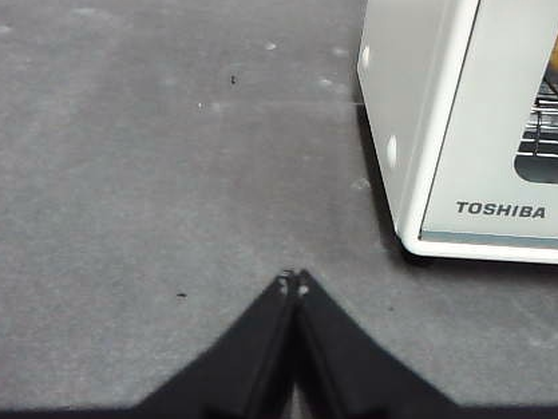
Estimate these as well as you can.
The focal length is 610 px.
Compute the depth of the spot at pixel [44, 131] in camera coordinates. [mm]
399
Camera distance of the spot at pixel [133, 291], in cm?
29.0
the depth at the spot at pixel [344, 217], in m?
0.346
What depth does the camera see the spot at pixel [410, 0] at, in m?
0.289
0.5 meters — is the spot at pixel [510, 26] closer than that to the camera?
Yes
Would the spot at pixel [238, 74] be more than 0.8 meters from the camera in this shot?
No
